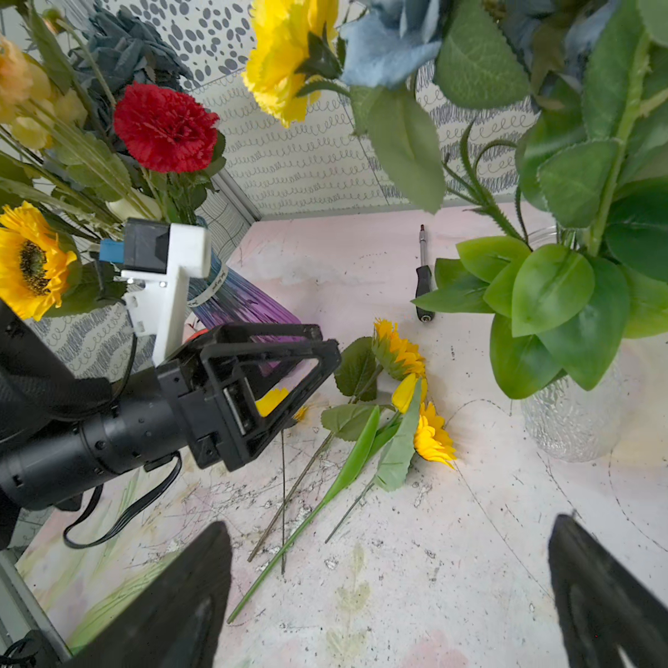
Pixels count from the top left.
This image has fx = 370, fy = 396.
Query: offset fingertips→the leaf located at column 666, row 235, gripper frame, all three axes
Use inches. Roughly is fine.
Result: Travel 5 inches right, 2 inches up and 4 inches forward.
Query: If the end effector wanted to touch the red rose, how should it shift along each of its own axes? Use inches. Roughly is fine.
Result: Approximately 7 inches left, 3 inches up and 10 inches forward.
